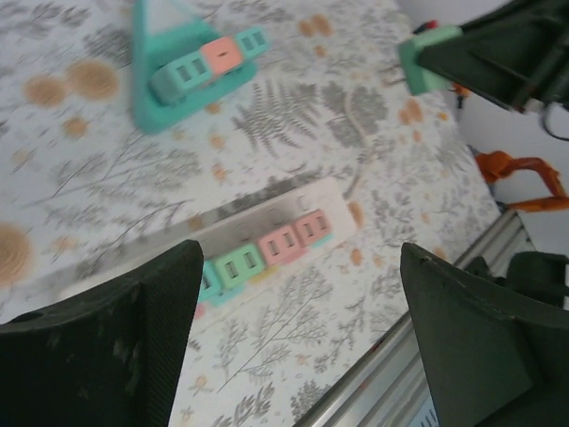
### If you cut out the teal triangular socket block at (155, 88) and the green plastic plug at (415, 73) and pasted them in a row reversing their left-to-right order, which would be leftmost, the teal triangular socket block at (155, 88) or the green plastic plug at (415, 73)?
The green plastic plug

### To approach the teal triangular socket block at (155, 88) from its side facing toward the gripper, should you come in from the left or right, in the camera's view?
Right

